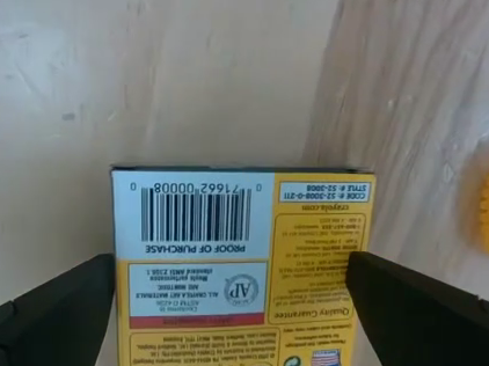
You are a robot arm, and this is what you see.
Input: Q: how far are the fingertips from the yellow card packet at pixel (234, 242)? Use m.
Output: 0.015
